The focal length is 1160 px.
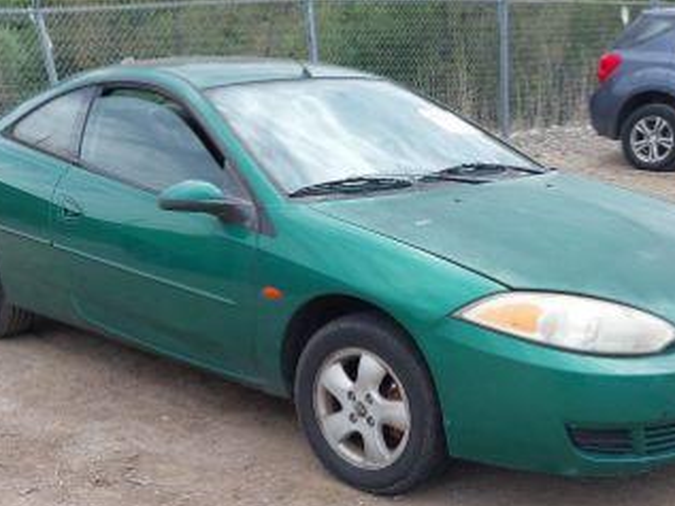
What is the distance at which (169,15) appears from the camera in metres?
15.4

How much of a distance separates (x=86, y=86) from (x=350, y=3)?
9.30 m

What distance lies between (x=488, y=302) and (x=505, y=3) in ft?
32.8

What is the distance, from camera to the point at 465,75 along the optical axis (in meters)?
14.6

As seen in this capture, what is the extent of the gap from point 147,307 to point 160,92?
88 centimetres

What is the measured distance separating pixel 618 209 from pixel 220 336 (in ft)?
5.24

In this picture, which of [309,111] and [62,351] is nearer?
[309,111]

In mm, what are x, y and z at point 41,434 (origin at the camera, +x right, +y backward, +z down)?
(-1187, -4670, 733)

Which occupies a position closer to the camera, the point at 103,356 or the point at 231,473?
the point at 231,473

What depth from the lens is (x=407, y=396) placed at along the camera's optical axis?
3767 mm

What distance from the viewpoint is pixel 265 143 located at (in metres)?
4.49

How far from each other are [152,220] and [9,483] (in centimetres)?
114

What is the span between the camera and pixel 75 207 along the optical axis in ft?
16.3

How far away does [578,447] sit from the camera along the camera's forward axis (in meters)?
3.57

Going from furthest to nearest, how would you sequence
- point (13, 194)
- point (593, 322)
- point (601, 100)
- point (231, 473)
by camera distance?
point (601, 100)
point (13, 194)
point (231, 473)
point (593, 322)

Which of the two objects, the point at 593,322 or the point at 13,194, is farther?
the point at 13,194

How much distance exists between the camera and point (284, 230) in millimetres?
4142

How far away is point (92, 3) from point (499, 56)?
620cm

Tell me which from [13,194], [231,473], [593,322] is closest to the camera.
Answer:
[593,322]

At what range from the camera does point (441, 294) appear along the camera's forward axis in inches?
145

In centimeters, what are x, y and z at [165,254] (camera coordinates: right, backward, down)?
(-67, -453, 1)

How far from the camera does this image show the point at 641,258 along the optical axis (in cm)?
394

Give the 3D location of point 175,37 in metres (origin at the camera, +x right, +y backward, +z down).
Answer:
(-2.04, -15.09, -2.72)
